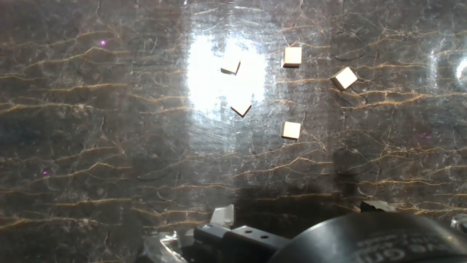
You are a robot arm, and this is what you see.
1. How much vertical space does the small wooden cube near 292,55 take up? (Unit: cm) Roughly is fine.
2 cm.
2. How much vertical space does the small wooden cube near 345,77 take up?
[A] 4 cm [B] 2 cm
B
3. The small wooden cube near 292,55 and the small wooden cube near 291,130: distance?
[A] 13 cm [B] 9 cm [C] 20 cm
B
